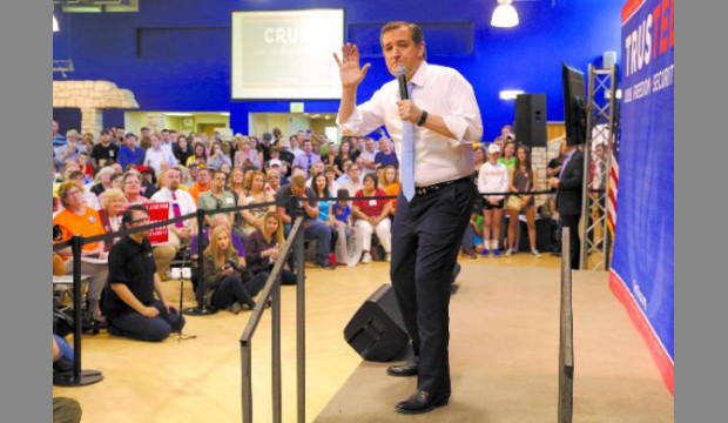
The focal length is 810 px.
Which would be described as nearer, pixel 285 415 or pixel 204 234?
pixel 285 415

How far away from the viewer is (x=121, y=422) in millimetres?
4309

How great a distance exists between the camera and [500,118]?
54.5 feet

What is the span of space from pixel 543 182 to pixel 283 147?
431cm

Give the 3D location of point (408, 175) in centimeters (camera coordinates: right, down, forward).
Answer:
(18, -15, 336)

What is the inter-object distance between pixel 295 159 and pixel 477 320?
7.96 m

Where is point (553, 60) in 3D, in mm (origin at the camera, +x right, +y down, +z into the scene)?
(3841, -3056, 16375)

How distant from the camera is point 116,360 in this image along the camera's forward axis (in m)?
5.51

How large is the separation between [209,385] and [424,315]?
2.12 metres

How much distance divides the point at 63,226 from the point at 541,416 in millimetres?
4459

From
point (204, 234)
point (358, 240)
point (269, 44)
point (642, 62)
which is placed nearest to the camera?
point (642, 62)

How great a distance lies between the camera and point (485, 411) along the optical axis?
3.48 metres

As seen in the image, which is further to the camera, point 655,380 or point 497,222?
point 497,222

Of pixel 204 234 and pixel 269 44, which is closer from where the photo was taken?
pixel 204 234

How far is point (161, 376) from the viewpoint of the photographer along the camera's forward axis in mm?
5145

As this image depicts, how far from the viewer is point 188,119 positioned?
21734mm

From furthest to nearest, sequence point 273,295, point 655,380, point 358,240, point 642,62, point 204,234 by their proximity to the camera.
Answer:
1. point 358,240
2. point 204,234
3. point 642,62
4. point 655,380
5. point 273,295

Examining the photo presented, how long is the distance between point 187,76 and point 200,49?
75 centimetres

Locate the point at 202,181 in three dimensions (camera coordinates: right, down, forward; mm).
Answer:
(-1794, -333, 8984)

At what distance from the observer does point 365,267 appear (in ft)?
31.0

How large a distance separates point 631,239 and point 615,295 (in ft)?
2.87

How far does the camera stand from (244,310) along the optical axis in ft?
23.4

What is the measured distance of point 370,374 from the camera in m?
4.07
